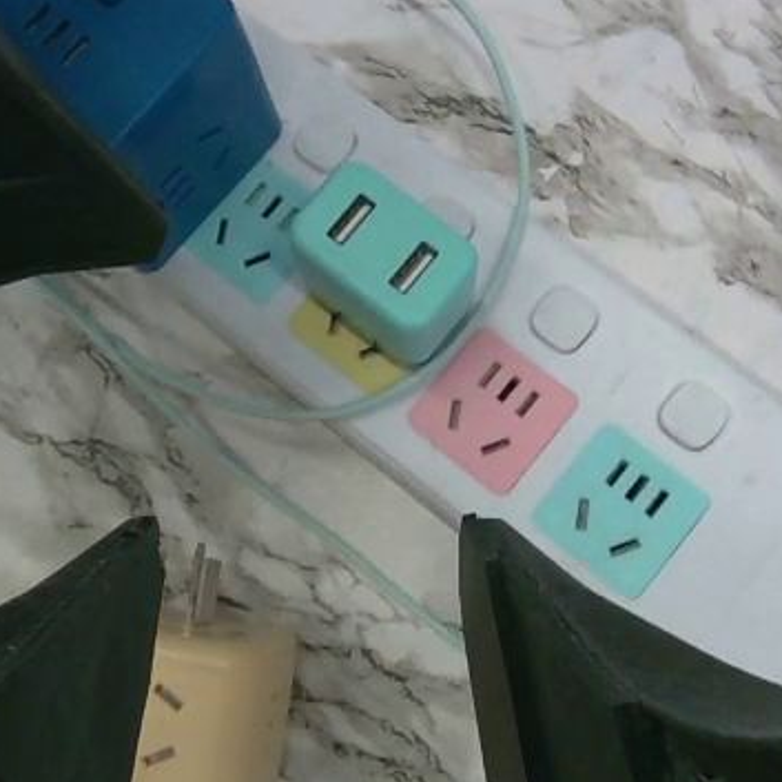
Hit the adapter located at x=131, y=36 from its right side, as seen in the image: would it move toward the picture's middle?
no

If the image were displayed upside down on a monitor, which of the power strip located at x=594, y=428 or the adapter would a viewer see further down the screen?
the adapter

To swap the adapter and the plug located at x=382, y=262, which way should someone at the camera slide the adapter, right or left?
right

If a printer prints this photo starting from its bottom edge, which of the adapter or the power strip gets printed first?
the power strip

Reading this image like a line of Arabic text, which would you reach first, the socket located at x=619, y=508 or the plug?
the socket

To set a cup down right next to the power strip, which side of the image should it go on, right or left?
right

